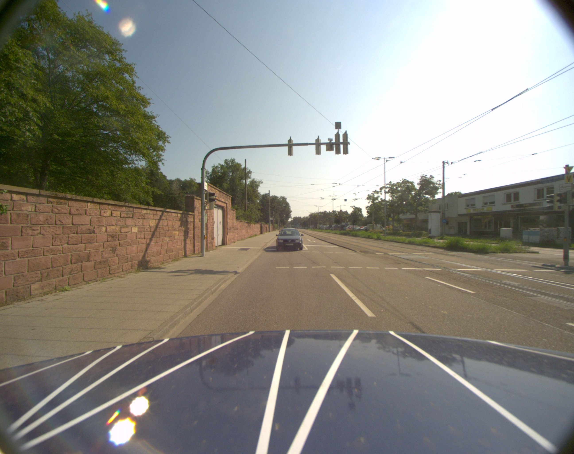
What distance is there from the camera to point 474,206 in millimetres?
31146

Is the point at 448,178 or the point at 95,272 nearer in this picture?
the point at 95,272

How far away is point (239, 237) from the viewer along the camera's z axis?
1940cm

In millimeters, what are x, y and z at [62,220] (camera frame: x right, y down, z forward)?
(-4802, -187, 4284)

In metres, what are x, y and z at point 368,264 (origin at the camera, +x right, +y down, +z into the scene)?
(3.60, 1.58, 9.04)

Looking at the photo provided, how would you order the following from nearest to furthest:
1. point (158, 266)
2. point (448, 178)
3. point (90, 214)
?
point (90, 214) → point (158, 266) → point (448, 178)

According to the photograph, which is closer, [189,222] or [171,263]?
[171,263]

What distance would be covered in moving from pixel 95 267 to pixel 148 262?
6.20 feet

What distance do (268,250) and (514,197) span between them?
115 ft

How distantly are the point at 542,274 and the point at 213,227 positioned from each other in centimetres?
1486

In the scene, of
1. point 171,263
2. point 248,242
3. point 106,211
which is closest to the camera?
point 106,211

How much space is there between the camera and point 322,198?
1121 inches

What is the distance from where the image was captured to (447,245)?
46.6ft

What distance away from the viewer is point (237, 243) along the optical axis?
701 inches

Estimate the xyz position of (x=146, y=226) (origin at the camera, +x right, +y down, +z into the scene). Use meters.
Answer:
(-4.79, -0.08, 6.81)

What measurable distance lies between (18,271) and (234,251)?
9288mm

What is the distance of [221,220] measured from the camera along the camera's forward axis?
49.2 ft

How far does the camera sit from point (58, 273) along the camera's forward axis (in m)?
4.22

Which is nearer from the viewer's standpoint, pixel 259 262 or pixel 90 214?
pixel 90 214

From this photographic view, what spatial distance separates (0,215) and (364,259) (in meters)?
11.5

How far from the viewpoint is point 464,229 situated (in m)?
35.4

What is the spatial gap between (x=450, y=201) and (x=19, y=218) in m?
46.5

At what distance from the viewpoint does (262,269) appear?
310 inches
